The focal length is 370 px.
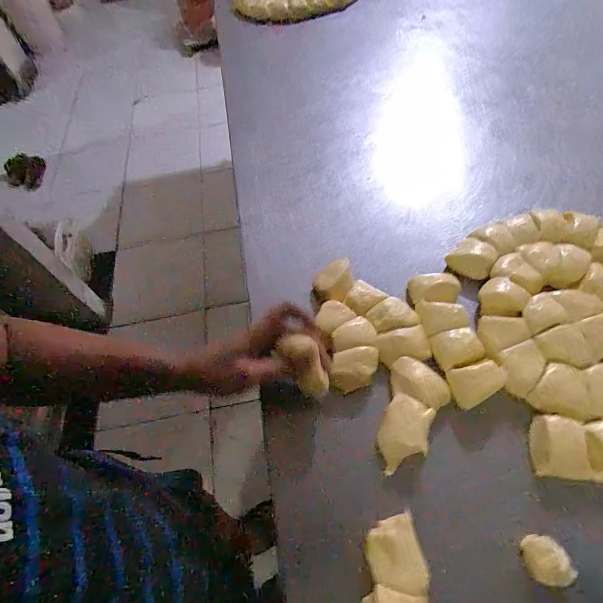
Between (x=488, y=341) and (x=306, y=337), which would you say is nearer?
(x=306, y=337)

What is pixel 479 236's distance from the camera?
0.46 m

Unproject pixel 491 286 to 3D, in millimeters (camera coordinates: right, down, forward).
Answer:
(216, -18, 417)

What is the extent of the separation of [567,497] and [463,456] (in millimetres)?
87

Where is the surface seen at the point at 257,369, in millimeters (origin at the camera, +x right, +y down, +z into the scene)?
(-41, 63, 339)

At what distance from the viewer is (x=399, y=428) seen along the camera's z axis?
35.1 centimetres

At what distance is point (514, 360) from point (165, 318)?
0.34 m

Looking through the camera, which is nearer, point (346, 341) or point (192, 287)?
point (192, 287)

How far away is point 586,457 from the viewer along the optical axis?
32.8cm

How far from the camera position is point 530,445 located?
34.1 cm

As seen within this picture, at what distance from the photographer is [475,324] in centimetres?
39.8

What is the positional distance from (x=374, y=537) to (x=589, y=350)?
278mm

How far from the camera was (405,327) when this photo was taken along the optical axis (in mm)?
398

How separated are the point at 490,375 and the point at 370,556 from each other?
0.650 feet

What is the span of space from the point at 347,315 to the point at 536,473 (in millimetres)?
228

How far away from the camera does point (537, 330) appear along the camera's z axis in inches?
14.93

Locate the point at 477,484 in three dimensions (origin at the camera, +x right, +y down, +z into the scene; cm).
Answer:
(16.4, 17.0, 34.2)

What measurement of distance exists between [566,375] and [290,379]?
0.883 ft

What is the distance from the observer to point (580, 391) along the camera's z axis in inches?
13.82

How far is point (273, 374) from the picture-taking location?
34.2 cm

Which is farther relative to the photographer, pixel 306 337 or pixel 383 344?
pixel 383 344
